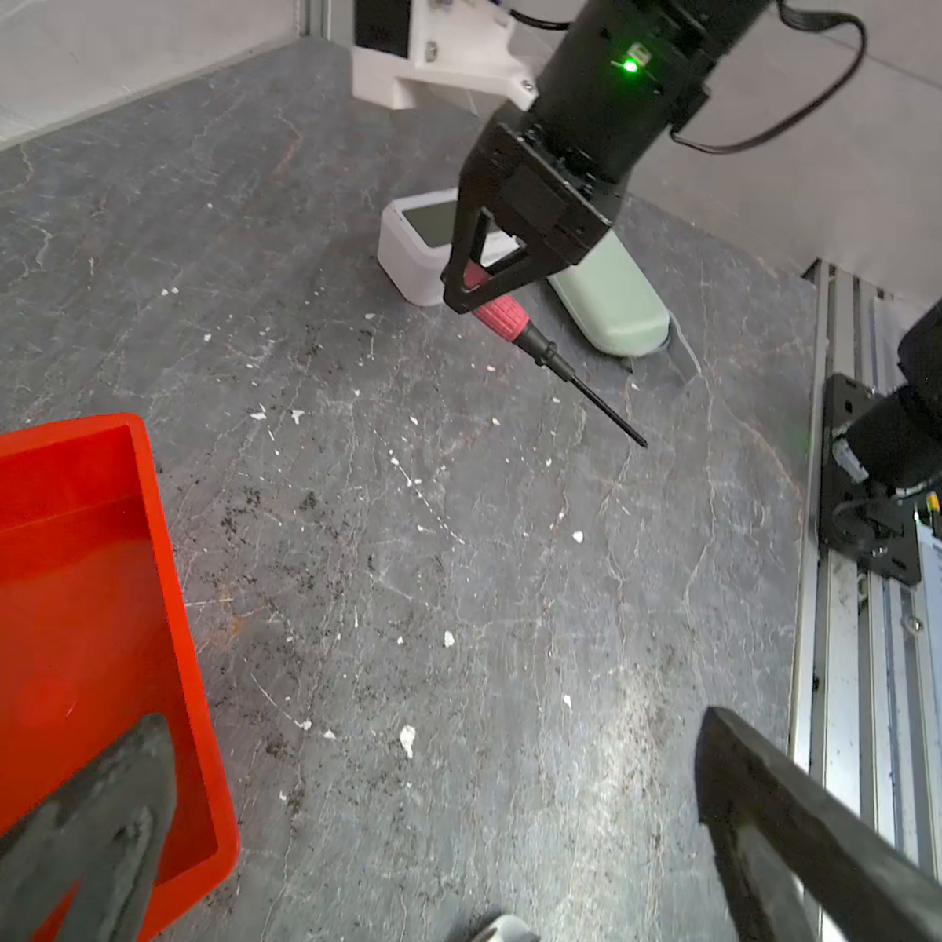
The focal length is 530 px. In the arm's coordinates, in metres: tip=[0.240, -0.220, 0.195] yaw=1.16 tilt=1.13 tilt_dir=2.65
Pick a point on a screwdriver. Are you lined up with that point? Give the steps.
Screwdriver: at (502, 315)
Going straight down, the gripper lands at: (359, 837)
Error right in the image ≈ 0.055 m
Error up in the image ≈ 0.217 m
Image right, in the arm's axes = (cos(yaw), sin(yaw)) = (cos(1.16), sin(1.16)) = (0.399, 0.917)
Image up, in the arm's axes = (-sin(yaw), cos(yaw)) = (-0.917, 0.399)
Move = error right × image right + error up × image up = 0.055 × (0.399, 0.917) + 0.217 × (-0.917, 0.399) = (-0.177, 0.137) m
Target = tip + move = (0.240, -0.220) + (-0.177, 0.137) = (0.063, -0.083) m
Length of the move = √((-0.177)² + 0.137²) = 0.224 m
Lined up (within 0.02 m)? 0.224 ≥ 0.02, so no
